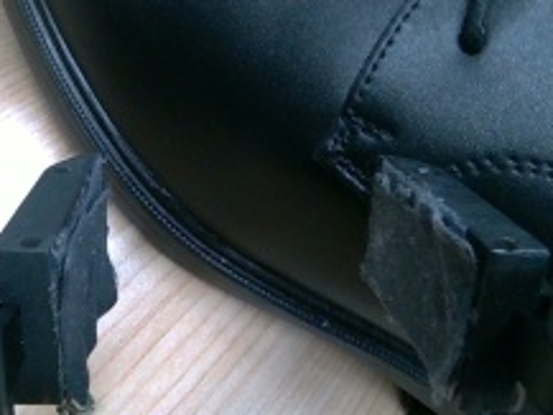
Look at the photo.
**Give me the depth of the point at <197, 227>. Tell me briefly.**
The camera is separated from the point at <197, 227> by 5.1 in.

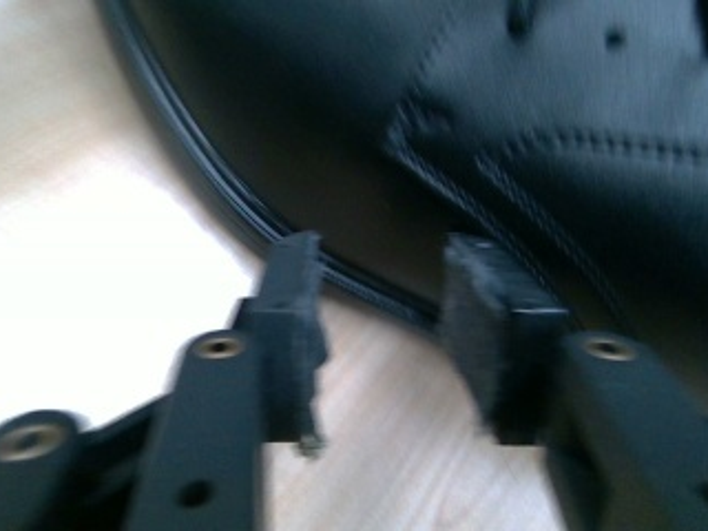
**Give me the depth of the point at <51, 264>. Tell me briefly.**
The camera is separated from the point at <51, 264> by 4.9 in.

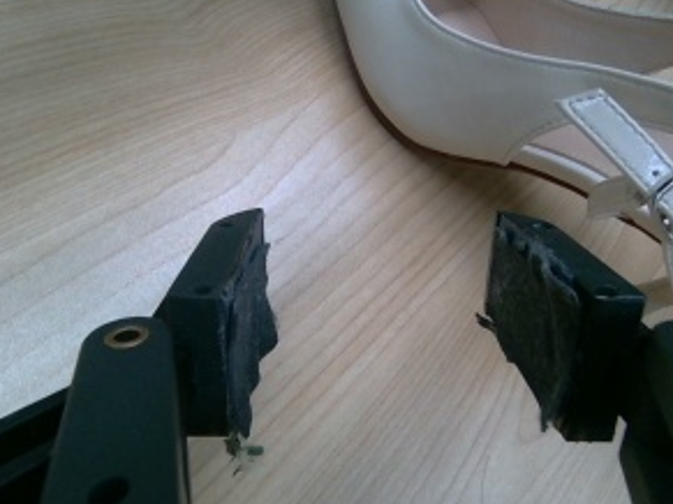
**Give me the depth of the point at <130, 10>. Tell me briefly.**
The camera is separated from the point at <130, 10> by 6.5 in.

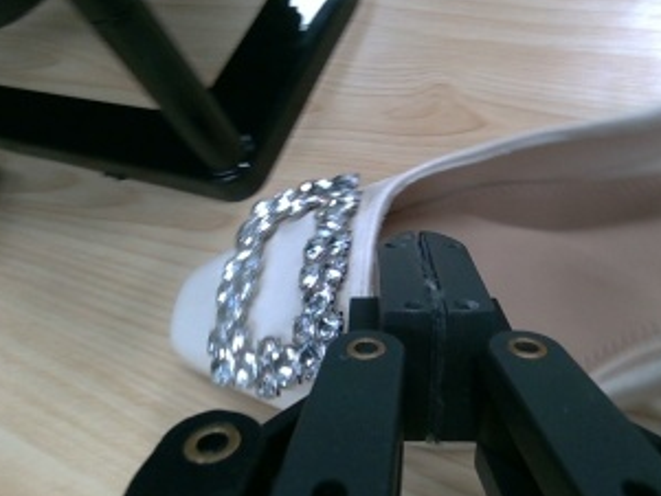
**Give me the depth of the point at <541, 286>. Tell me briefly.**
The camera is separated from the point at <541, 286> by 5.0 in.

